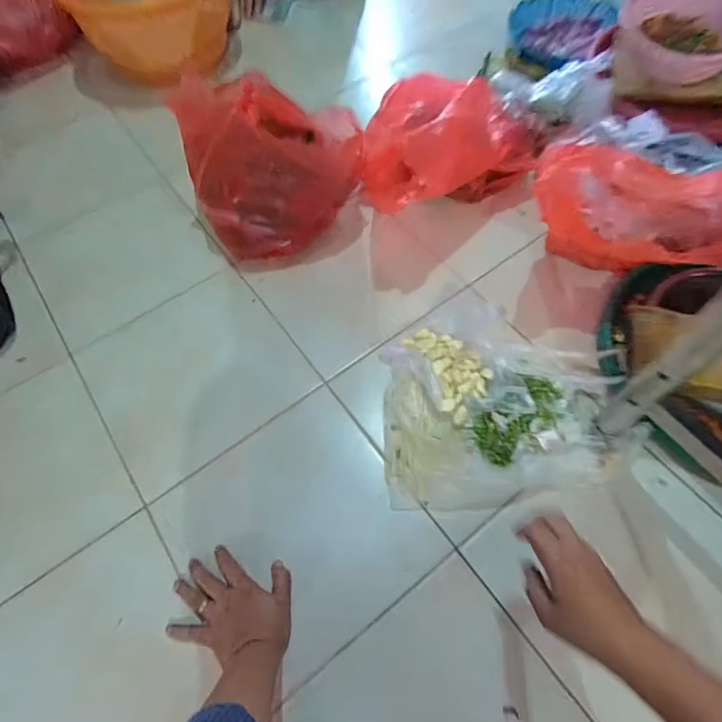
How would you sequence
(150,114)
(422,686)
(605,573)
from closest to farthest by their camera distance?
1. (605,573)
2. (422,686)
3. (150,114)

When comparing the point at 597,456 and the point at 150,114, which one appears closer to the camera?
the point at 597,456

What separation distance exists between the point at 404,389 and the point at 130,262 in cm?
64.4

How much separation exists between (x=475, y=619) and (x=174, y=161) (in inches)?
40.63

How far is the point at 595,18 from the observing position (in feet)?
3.468

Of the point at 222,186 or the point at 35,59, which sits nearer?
the point at 222,186

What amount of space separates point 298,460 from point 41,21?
1.257 meters

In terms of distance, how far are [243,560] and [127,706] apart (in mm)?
179

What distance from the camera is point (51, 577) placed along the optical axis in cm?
62.2

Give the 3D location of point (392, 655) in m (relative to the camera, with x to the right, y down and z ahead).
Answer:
(0.039, 0.347, 0.550)

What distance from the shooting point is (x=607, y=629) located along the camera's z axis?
341mm

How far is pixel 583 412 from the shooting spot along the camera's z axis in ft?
2.152

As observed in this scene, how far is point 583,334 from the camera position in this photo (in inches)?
28.35

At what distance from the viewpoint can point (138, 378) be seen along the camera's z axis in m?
0.780

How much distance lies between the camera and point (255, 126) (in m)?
0.672

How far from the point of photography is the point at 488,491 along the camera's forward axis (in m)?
0.622

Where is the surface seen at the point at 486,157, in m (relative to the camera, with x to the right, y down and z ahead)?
(0.207, -0.333, 0.735)

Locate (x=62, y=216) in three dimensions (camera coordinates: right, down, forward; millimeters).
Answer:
(-618, -301, 977)

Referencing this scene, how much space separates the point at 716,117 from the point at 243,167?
874mm

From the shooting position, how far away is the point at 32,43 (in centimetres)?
110.2

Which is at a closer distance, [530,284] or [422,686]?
[422,686]

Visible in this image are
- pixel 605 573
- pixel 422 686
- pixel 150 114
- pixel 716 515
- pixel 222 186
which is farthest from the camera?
pixel 150 114

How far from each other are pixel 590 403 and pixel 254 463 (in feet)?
1.614
